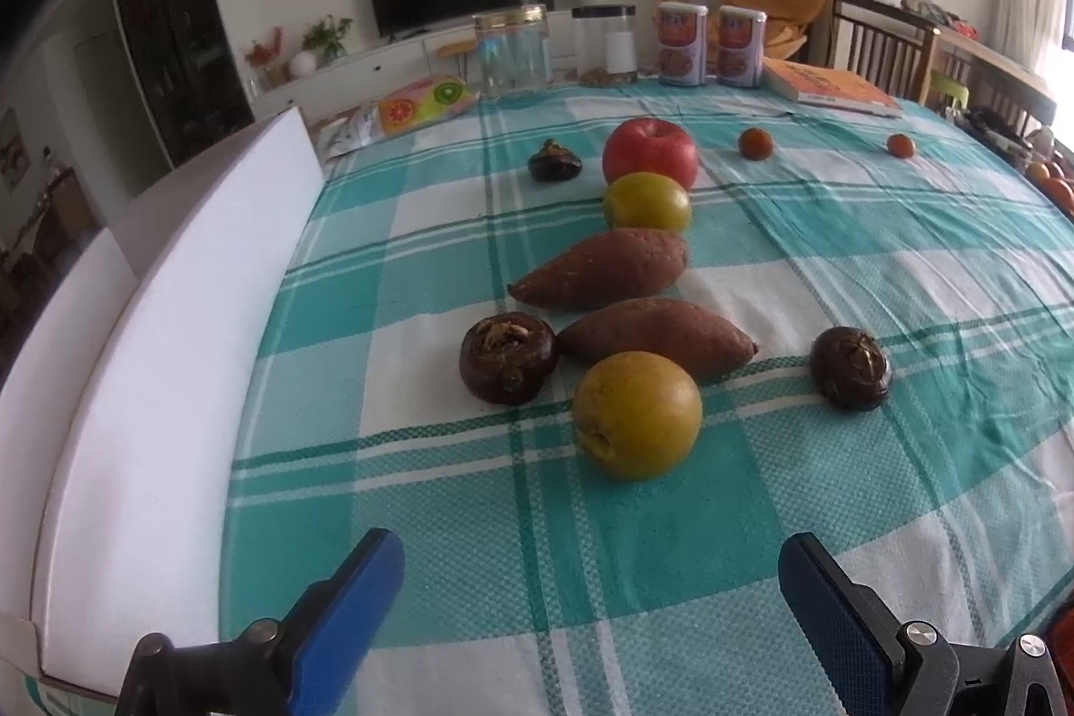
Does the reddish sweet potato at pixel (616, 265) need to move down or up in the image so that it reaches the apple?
up

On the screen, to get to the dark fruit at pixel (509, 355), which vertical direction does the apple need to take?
down

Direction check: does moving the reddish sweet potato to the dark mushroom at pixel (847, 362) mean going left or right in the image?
right

